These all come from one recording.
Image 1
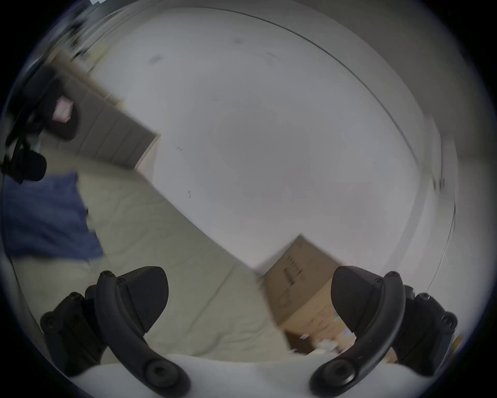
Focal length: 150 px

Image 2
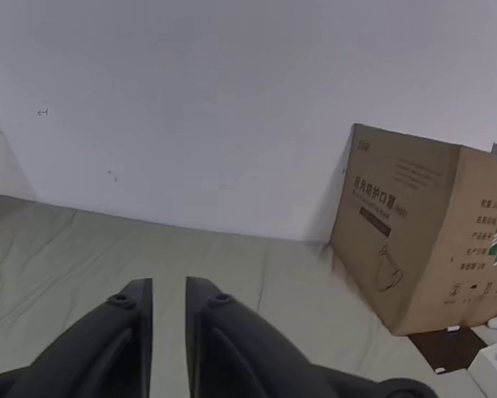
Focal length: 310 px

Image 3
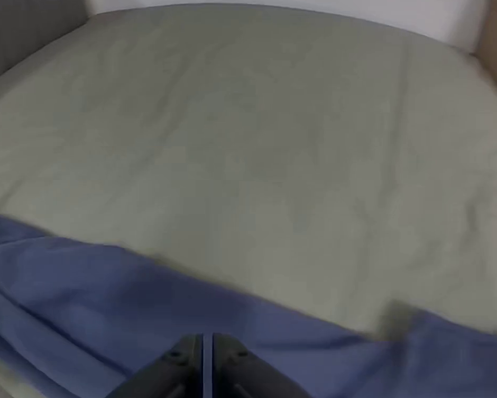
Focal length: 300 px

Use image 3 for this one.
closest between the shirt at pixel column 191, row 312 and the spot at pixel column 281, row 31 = the shirt at pixel column 191, row 312
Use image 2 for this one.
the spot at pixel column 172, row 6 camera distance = 94.7 centimeters
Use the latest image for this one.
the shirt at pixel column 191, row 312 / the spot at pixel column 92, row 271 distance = 10.8 centimeters
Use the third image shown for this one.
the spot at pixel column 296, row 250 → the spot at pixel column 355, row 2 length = 95.4 centimeters
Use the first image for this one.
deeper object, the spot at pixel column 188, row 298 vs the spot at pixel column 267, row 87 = the spot at pixel column 267, row 87
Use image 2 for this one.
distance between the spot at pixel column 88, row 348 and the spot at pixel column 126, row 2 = 120.7 centimeters
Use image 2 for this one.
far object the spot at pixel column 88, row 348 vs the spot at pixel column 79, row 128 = the spot at pixel column 79, row 128
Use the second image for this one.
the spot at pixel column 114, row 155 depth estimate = 108.2 centimeters
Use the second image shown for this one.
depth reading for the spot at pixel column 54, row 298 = 59.3 centimeters
